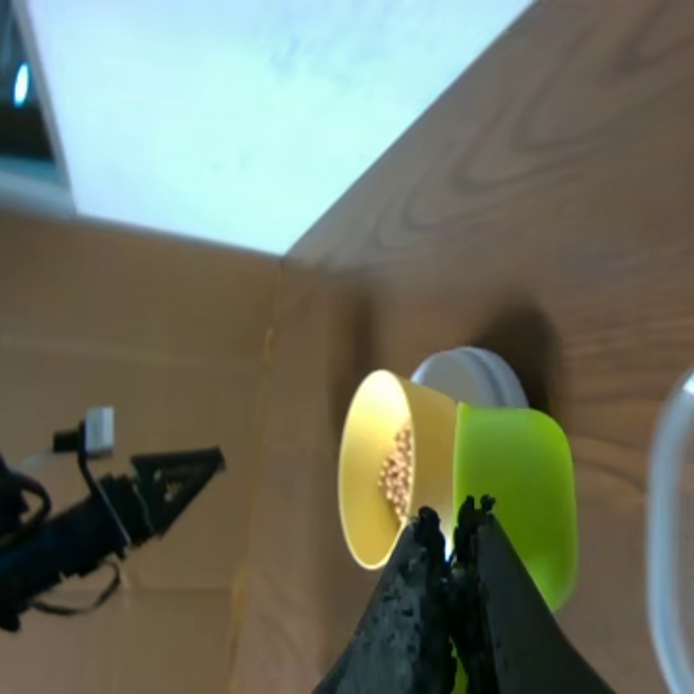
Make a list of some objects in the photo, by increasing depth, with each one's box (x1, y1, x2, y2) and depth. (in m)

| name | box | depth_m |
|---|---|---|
| white round lid | [411, 347, 528, 407] | 0.391 |
| yellow cup | [339, 370, 457, 569] | 0.422 |

